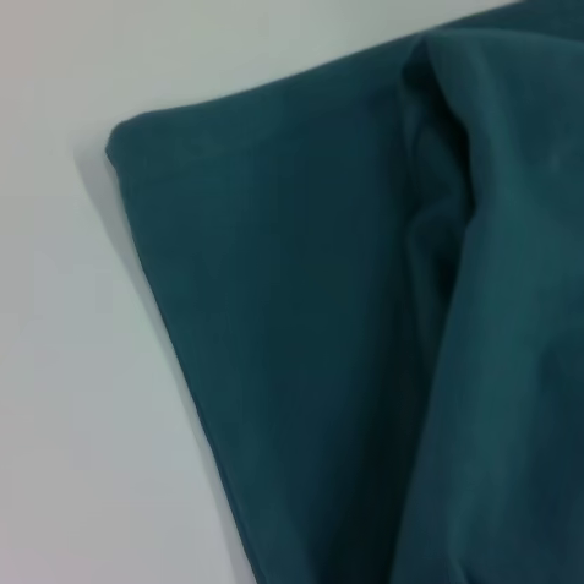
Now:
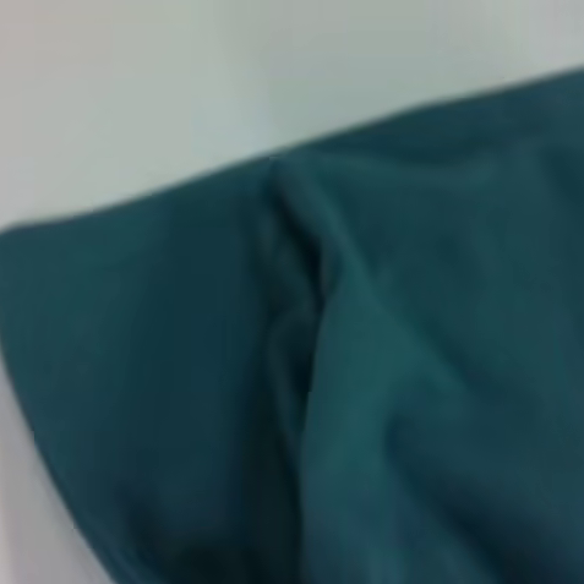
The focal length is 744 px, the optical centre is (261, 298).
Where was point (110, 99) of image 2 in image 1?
out of view
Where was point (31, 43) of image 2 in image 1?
out of view
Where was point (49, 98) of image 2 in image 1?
out of view
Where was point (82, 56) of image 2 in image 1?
out of view
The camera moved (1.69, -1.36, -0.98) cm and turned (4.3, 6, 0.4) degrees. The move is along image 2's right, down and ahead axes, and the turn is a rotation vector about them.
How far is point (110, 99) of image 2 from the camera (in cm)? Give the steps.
Match in image 1: out of view, so can't triangulate
Estimated depth ~ 29.1 cm
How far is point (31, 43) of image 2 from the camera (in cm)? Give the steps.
Match in image 1: out of view, so can't triangulate
Estimated depth ~ 30.0 cm
